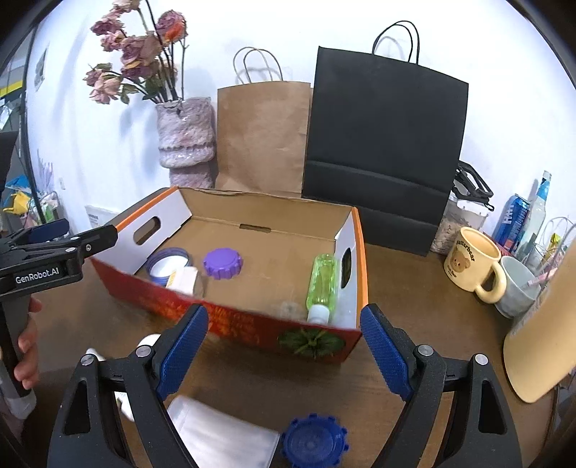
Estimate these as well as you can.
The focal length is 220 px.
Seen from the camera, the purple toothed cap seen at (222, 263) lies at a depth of 284mm.
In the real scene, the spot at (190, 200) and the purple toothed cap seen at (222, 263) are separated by 178mm, point to point.
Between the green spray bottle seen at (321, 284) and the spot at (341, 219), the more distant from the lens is the spot at (341, 219).
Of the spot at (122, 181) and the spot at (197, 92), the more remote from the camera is the spot at (122, 181).
